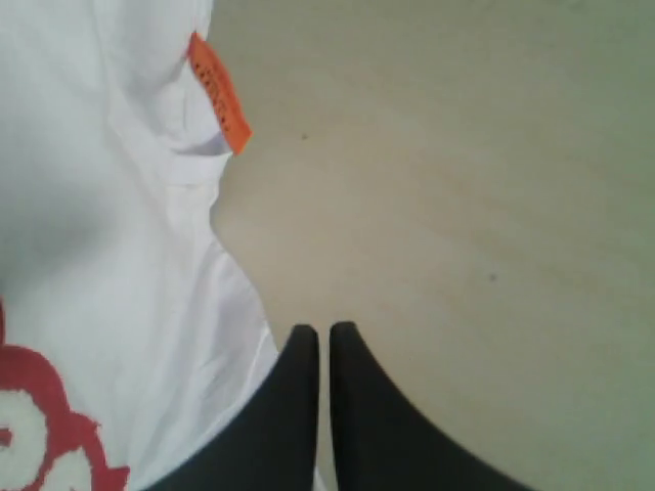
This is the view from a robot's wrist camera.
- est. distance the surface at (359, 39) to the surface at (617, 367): 30.2 centimetres
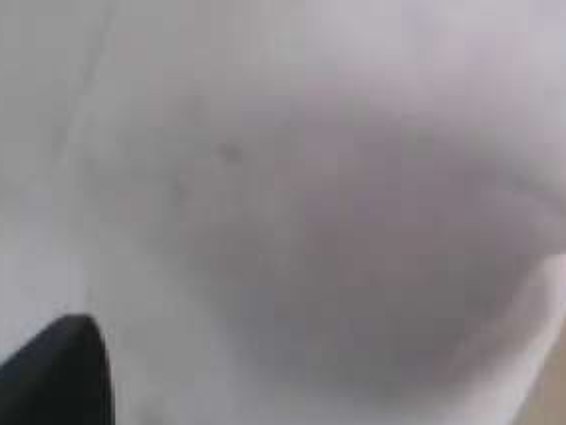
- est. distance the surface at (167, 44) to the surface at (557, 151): 9.0 centimetres
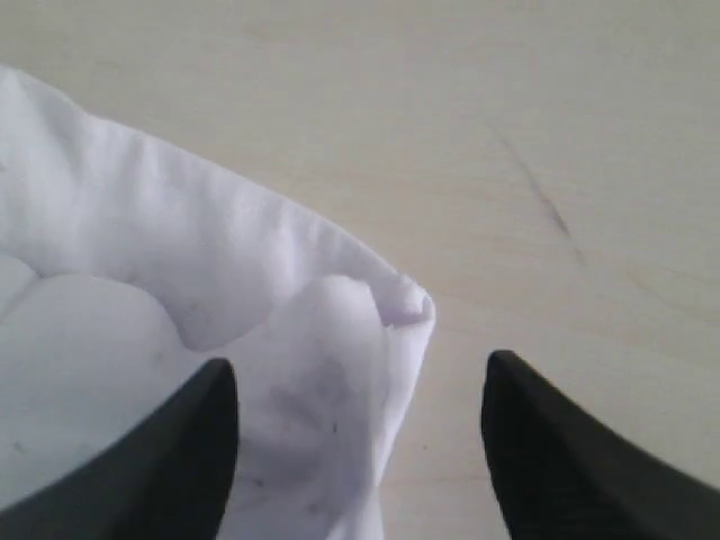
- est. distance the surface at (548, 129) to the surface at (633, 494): 11.5 centimetres
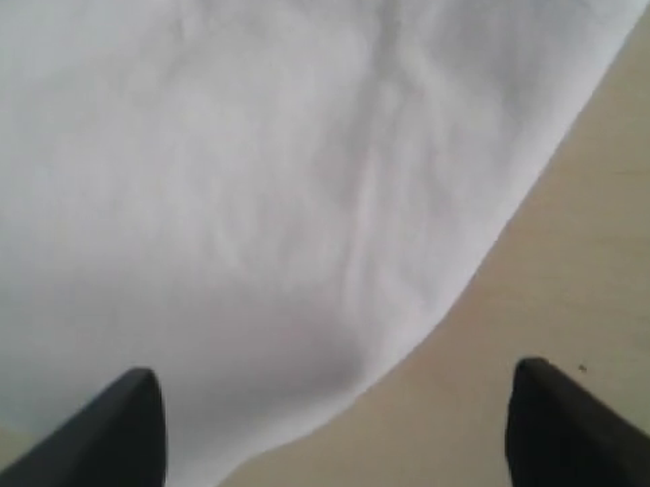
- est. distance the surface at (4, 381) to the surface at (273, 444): 7.2 centimetres
